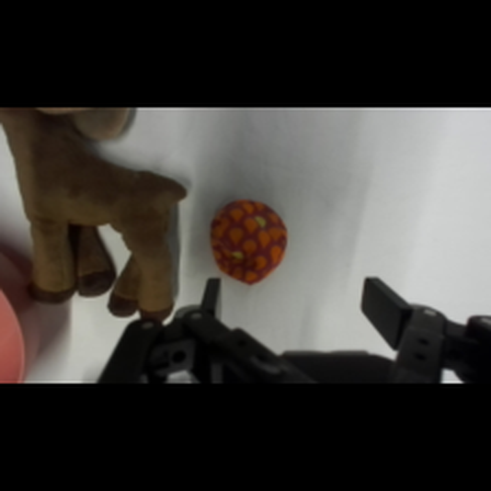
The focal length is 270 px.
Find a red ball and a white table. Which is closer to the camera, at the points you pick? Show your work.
Red ball: at (248, 242), depth ≈ 19.5 cm
White table: at (373, 187), depth ≈ 25.2 cm
Comparison: 19.5 < 25.2
Closer: red ball
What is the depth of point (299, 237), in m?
0.252
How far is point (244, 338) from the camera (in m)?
0.086
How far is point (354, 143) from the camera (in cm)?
24.1
